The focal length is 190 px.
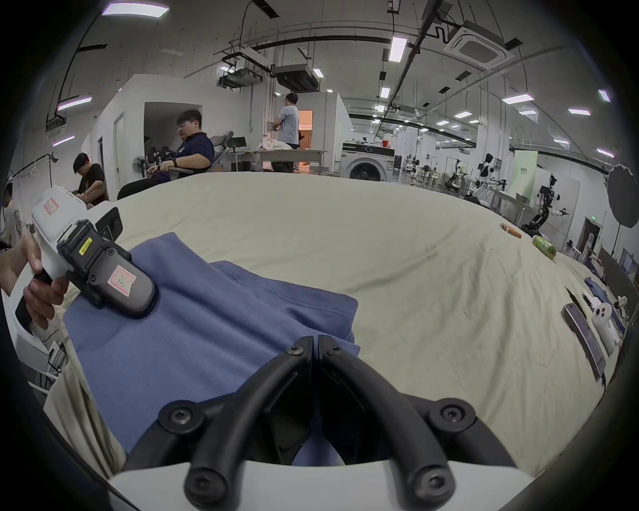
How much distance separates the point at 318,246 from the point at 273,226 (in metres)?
0.100

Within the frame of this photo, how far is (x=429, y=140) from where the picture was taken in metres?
5.868

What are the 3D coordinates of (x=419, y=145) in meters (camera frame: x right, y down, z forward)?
(4.019, -4.441, 6.118)

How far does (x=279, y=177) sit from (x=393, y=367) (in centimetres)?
90.2

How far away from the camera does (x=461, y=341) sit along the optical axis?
0.422 ft

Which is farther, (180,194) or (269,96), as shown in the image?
(269,96)

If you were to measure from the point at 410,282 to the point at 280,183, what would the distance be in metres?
0.632

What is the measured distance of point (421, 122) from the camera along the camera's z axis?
19.297 ft

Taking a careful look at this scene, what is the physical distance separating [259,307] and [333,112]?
24.111 ft

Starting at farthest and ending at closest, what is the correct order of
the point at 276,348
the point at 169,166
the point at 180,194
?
the point at 169,166 → the point at 180,194 → the point at 276,348

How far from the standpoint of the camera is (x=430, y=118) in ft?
18.331

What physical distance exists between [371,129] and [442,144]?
3022 millimetres

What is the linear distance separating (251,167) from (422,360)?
677.8 cm

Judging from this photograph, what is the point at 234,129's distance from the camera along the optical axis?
506.6 centimetres

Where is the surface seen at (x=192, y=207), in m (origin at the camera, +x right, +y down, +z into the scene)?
(-0.326, -0.125, 0.407)

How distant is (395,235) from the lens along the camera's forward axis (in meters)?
0.311

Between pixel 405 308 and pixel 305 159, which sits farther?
pixel 305 159

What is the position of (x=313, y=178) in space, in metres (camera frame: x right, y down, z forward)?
(-0.030, -0.368, 0.855)

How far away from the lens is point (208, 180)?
2.714ft

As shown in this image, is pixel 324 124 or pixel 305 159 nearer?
pixel 305 159

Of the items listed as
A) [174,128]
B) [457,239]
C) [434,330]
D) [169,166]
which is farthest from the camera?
[174,128]

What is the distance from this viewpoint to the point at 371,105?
600.8 cm

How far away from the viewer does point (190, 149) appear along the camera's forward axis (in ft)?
3.751
